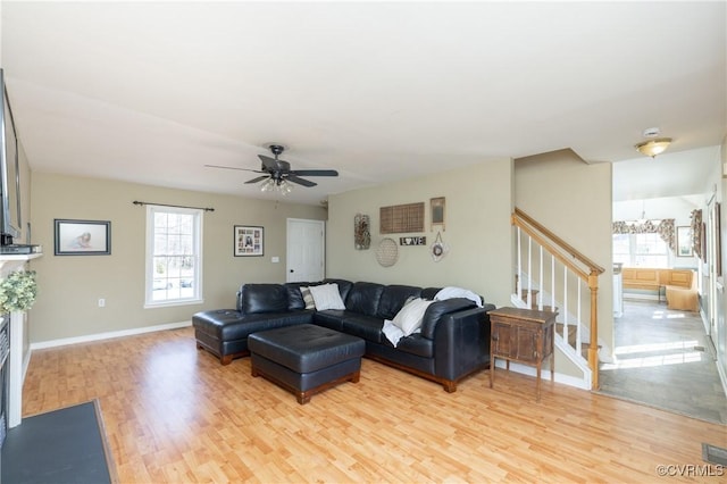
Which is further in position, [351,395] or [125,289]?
[125,289]

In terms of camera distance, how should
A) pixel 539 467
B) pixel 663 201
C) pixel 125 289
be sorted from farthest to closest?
pixel 663 201
pixel 125 289
pixel 539 467

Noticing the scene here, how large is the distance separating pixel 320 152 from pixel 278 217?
3.61 m

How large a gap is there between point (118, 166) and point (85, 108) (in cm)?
194

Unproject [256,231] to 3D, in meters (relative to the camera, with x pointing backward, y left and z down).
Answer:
(-6.64, 2.14, -0.22)

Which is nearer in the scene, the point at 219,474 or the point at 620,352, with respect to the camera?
the point at 219,474

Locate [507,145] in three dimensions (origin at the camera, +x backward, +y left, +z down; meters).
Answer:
(-3.40, -1.47, -0.98)

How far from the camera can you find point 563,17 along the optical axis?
1.51 m

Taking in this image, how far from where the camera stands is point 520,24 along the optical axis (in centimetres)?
155

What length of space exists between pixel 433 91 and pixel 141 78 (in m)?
1.85

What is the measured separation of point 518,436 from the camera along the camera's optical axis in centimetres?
238

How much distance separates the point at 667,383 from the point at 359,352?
3.07 metres

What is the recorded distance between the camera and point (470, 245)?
4.20 meters

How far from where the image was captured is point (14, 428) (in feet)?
7.70

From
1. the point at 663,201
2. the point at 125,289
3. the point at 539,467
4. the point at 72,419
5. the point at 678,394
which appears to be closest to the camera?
the point at 539,467

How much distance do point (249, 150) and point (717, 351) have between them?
5755 millimetres

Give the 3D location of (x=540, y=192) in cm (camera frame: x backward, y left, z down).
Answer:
(-441, -234, -66)

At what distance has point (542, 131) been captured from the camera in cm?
296

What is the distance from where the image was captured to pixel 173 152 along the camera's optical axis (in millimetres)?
3615

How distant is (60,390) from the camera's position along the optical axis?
3.13 m

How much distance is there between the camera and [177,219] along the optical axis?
575cm

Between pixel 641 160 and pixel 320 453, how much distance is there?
466 cm
